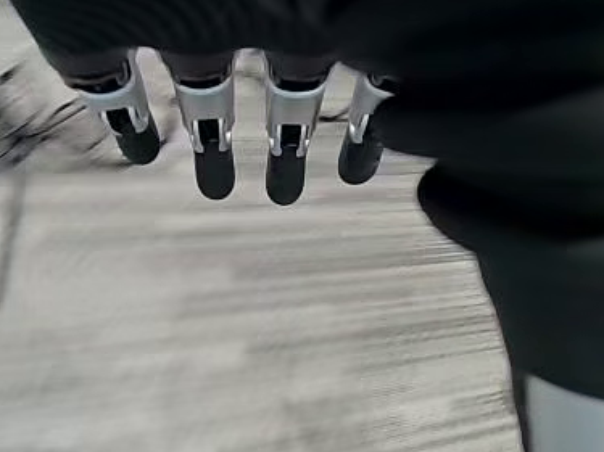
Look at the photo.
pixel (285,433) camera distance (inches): 25.1
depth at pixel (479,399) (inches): 29.6
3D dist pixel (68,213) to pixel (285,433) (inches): 16.5
